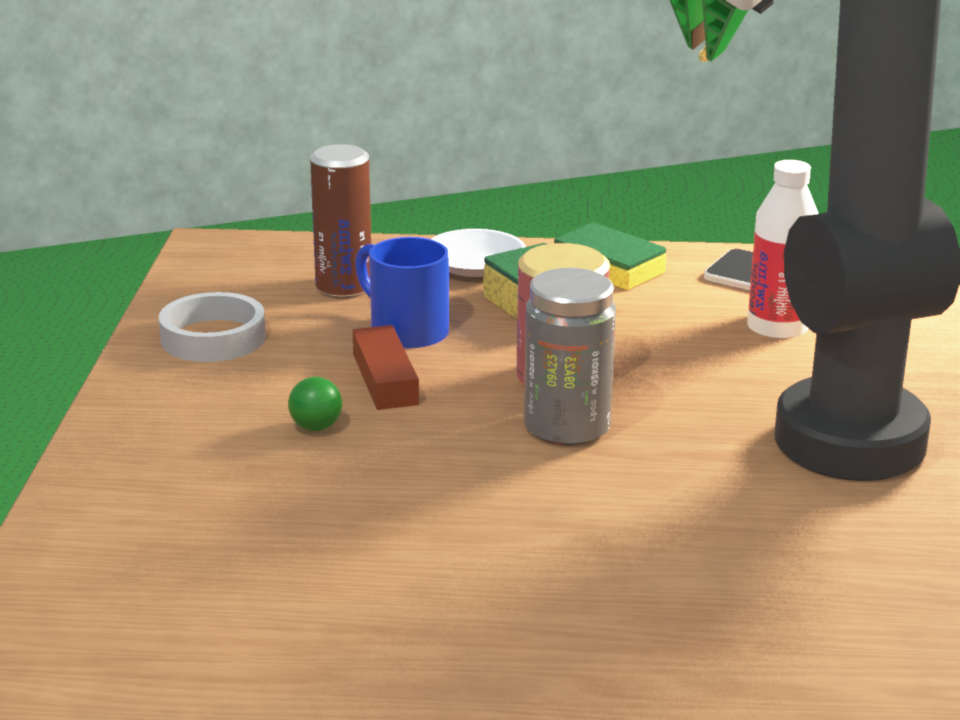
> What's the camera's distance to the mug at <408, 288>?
1.45 m
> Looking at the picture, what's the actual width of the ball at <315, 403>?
0.04 m
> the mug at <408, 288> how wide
0.07 m
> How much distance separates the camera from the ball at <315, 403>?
1.31 m
